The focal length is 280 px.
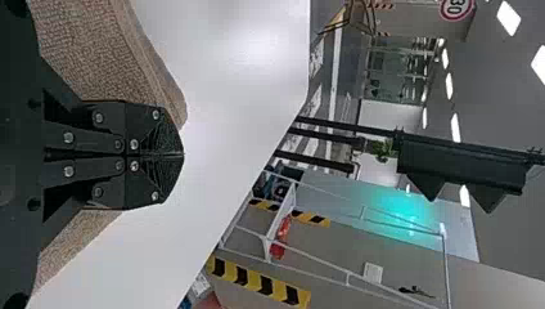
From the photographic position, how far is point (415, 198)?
246.3cm

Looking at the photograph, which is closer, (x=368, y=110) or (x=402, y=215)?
(x=402, y=215)

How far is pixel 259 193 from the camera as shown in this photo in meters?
2.572

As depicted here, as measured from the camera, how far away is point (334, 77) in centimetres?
546.0

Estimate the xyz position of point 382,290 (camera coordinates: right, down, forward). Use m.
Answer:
(0.694, 0.899, 1.820)

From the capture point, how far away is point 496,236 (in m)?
3.600

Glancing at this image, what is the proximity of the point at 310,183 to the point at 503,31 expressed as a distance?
13.944 feet

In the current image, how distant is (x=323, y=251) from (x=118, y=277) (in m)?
2.005

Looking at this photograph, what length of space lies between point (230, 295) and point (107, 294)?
88.12 inches

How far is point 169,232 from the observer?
303mm

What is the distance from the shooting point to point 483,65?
4.817m

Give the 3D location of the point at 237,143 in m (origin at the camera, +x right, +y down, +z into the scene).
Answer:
(-0.058, -0.014, 0.410)

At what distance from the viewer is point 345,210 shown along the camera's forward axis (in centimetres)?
234.4

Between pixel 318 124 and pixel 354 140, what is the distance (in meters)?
0.452

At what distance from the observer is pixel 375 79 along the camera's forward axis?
30.663 feet

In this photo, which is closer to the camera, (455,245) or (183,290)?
(183,290)

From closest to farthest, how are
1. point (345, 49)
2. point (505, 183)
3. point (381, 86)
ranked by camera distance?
1. point (505, 183)
2. point (345, 49)
3. point (381, 86)
